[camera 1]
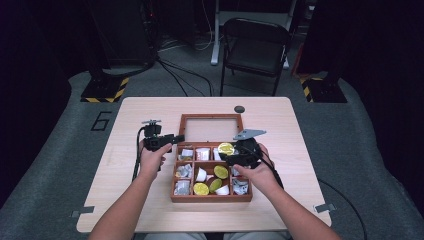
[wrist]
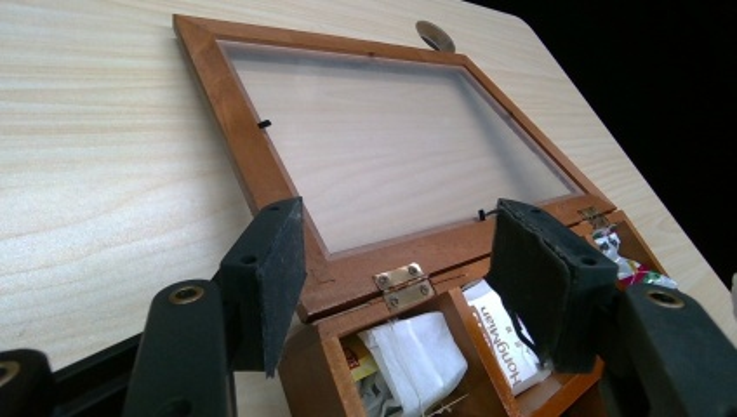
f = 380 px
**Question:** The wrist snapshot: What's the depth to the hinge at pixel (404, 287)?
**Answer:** 0.150 m.

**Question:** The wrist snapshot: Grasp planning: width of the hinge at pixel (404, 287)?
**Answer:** 0.015 m.

